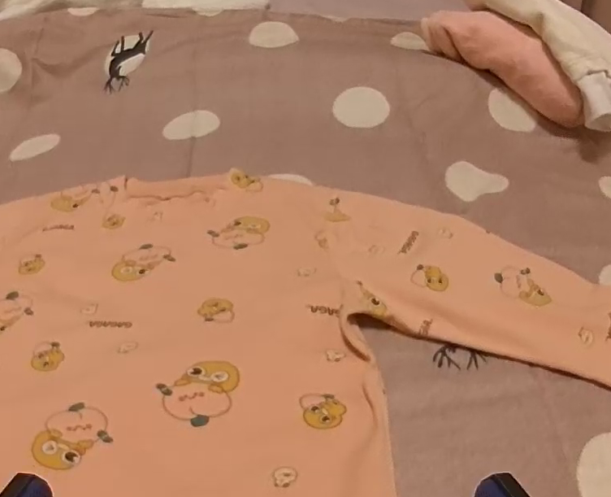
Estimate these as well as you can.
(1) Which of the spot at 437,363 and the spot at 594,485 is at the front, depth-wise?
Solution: The spot at 594,485.
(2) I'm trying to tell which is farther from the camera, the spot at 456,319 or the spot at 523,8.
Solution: The spot at 523,8.
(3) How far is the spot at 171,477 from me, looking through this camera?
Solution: 23.1 cm.
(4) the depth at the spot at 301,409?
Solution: 26.5 cm.
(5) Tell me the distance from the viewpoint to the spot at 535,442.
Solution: 25.2 cm.
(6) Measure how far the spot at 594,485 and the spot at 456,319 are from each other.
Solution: 14.1 cm.
